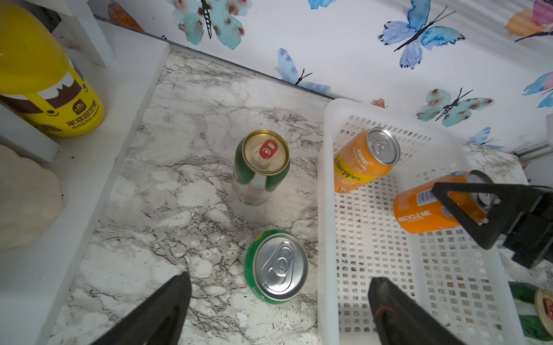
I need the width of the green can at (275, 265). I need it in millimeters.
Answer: 59 mm
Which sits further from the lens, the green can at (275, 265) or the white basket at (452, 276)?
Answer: the white basket
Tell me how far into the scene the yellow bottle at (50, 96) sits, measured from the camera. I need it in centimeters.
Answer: 20.0 cm
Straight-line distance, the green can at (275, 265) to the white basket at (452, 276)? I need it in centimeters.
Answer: 30.1 cm
